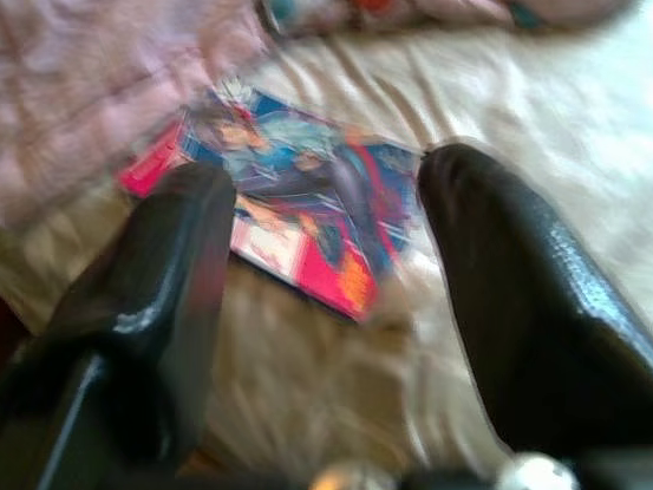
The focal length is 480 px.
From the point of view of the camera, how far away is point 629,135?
0.44 metres

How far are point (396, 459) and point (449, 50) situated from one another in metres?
0.41

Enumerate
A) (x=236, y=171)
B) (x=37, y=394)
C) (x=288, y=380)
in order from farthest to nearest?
(x=236, y=171) > (x=288, y=380) > (x=37, y=394)

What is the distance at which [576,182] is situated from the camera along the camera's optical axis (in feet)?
1.33

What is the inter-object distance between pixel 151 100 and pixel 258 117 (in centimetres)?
9.0

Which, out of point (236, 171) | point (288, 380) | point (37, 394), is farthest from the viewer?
point (236, 171)

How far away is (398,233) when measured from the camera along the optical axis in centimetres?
34.7

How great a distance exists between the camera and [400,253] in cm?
33.8

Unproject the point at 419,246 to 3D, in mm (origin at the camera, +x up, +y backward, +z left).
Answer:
(-1, -344, -68)

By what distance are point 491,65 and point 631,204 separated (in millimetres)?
199

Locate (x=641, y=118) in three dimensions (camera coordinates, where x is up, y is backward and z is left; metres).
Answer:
(0.124, -0.459, -0.309)

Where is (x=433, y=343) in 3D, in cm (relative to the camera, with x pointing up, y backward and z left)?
(-6.5, -31.4, -7.1)

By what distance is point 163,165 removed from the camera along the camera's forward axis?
1.214 ft

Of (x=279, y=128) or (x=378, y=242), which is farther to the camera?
(x=279, y=128)

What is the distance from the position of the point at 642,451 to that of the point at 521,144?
408mm

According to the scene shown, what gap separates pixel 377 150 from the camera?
39.0cm

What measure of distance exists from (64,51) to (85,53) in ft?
0.07

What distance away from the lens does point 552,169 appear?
412mm

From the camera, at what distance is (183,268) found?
63 millimetres

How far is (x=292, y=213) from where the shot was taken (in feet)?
1.16

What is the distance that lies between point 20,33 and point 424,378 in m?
0.41

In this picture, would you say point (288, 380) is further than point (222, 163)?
No

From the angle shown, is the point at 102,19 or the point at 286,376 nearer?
the point at 286,376
